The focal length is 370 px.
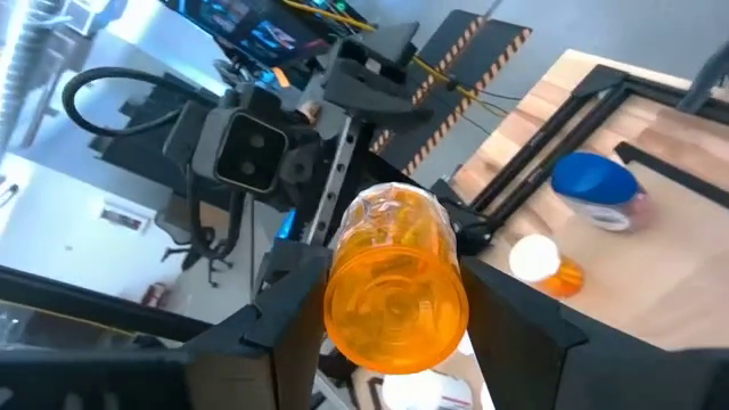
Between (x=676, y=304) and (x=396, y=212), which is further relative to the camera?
(x=676, y=304)

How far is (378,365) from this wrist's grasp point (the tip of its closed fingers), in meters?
0.03

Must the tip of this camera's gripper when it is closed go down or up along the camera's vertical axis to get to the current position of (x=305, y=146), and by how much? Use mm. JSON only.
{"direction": "up", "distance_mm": 62}

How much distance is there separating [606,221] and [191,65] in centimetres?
506.5

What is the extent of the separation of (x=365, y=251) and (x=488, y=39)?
2654 mm

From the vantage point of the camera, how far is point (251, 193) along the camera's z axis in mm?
259

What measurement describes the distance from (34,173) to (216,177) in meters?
4.93

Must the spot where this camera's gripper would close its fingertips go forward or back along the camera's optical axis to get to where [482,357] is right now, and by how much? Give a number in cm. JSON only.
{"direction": "back", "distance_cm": 1.9}

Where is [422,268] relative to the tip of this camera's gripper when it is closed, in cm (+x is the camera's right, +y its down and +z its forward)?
(0.4, -0.4, -2.0)

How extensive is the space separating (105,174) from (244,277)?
81.72 inches

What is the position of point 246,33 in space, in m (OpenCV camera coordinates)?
(-0.328, -0.500, 1.051)

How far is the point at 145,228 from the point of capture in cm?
433.1

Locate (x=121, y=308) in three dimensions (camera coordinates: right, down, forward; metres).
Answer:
(-0.353, 0.147, 0.538)

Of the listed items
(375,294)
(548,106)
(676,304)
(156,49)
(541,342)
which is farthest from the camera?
(156,49)

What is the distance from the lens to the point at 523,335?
71 millimetres

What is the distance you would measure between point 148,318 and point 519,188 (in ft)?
2.07

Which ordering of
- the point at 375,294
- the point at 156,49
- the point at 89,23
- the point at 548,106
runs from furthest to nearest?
the point at 156,49 > the point at 89,23 > the point at 548,106 > the point at 375,294

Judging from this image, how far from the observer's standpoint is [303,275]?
91 millimetres

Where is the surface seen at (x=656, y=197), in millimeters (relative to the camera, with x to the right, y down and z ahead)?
(282, -10, 348)

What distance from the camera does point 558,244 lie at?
40.3cm

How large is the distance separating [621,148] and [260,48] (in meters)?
1.03

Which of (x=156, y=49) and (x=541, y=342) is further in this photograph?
(x=156, y=49)

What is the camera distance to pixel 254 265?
11.866ft

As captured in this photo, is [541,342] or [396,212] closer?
[541,342]

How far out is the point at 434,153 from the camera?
2.27 m

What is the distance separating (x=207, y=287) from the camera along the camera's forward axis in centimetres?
447.0

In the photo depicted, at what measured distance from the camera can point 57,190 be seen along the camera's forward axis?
3.95 m
